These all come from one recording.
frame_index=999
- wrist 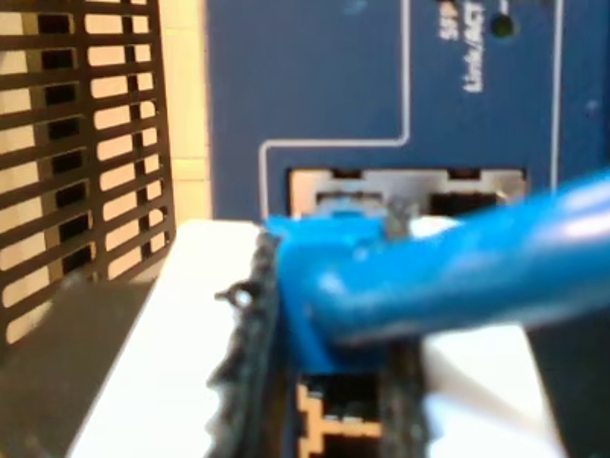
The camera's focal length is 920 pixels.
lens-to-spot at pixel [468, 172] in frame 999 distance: 4 inches.
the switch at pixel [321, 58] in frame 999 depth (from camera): 4 inches.
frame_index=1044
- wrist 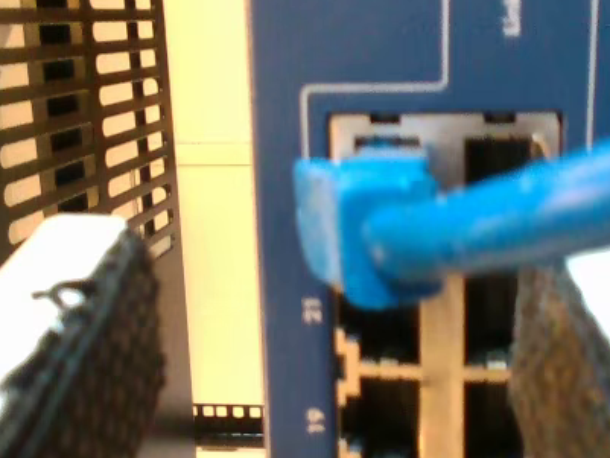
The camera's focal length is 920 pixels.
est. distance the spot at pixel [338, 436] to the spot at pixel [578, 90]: 2 inches.
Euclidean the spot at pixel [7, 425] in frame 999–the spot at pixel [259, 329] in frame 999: 1 inch.
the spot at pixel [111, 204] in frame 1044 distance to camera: 17 inches.
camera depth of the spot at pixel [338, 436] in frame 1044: 4 inches.
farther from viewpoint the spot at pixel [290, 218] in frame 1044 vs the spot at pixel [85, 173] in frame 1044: The spot at pixel [85, 173] in frame 1044.
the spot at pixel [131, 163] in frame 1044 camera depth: 18 inches.
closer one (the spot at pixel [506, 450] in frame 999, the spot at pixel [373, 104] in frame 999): The spot at pixel [506, 450] in frame 999.
